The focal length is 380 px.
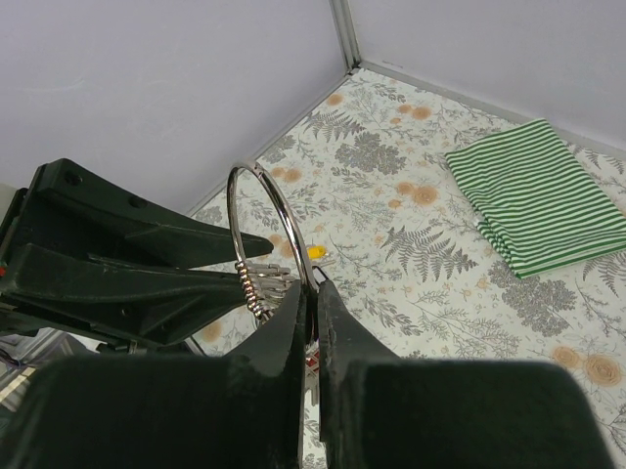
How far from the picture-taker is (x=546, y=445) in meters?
0.030

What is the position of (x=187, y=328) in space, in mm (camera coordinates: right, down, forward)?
(-79, 55, 233)

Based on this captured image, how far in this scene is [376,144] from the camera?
2.619ft

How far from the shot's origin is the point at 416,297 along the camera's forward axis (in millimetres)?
599

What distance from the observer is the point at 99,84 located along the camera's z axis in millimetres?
646

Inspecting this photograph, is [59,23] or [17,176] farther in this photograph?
[17,176]

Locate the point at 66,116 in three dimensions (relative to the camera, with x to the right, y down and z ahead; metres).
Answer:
(-0.422, -0.206, 0.638)

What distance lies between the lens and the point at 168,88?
728 mm

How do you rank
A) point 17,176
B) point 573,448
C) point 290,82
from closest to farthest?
point 573,448
point 17,176
point 290,82

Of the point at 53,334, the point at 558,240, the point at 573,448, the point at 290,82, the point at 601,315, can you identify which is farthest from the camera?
the point at 290,82

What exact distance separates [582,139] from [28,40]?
90.7cm

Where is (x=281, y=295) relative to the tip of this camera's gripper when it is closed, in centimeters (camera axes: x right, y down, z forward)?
(-1.7, 1.1, 4.8)

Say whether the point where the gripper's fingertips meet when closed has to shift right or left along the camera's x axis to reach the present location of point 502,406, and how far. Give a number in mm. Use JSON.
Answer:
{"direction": "right", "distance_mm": 16}

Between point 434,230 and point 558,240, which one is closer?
point 558,240

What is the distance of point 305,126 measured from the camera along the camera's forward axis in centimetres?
88.9

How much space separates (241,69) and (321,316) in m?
0.816

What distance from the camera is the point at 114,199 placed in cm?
20.3

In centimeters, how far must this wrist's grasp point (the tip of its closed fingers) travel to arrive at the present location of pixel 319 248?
54.5

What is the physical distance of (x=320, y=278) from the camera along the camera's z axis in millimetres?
662

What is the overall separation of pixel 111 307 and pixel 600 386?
1.826 ft

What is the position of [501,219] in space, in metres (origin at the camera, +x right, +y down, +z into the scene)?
(0.295, -0.031, 0.608)

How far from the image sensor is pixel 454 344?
547 mm

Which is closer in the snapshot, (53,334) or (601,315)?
(601,315)

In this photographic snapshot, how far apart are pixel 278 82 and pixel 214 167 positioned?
247 mm

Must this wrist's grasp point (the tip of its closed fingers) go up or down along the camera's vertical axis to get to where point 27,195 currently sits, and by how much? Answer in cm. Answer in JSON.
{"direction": "up", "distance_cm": 4.0}

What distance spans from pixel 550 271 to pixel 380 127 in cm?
43.8

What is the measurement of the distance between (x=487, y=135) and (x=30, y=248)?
0.751 metres
